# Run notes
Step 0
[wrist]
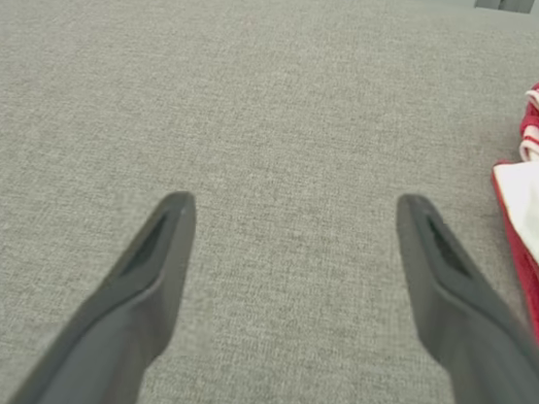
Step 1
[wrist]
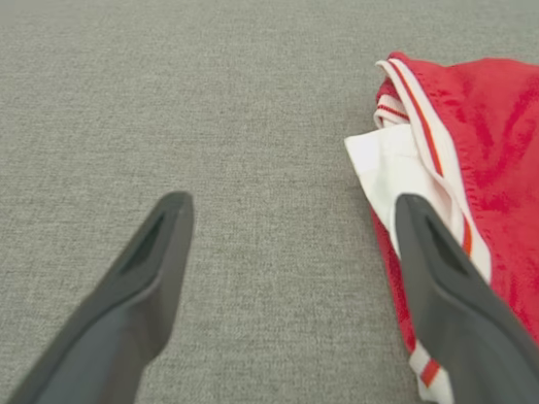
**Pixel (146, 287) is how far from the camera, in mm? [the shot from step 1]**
77 millimetres.

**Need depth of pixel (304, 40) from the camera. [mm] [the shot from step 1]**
317 millimetres.

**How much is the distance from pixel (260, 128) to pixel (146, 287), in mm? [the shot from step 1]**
180 millimetres.

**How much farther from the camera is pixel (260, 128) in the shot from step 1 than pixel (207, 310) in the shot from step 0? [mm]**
67 millimetres.

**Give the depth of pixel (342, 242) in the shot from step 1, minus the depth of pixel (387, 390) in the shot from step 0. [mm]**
34 millimetres.

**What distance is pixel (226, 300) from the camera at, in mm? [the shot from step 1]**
183 millimetres.

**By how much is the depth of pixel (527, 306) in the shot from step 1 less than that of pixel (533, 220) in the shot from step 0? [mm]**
33 millimetres.

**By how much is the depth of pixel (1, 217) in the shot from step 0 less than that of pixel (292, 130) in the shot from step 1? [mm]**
37 millimetres.

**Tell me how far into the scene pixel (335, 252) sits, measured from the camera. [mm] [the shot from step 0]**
200 millimetres.

